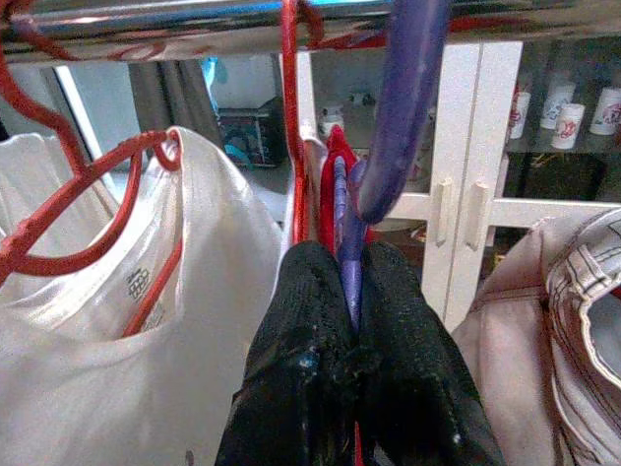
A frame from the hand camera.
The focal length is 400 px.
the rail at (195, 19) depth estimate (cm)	11.7
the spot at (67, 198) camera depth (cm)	17.4
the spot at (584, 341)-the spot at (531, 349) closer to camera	spot at (584, 341)
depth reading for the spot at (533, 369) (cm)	25.7
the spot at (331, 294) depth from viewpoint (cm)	7.0
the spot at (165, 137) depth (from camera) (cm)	25.3
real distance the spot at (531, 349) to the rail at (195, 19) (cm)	27.2
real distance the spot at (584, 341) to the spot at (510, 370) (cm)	7.0
